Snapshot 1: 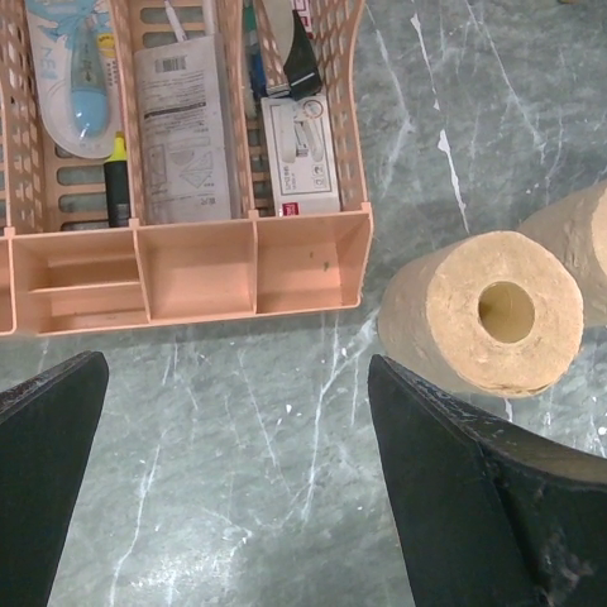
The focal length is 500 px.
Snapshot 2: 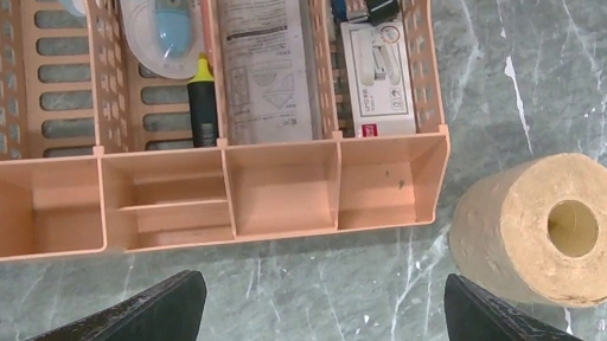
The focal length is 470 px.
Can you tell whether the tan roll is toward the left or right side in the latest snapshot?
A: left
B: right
B
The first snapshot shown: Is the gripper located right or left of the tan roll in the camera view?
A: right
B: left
B
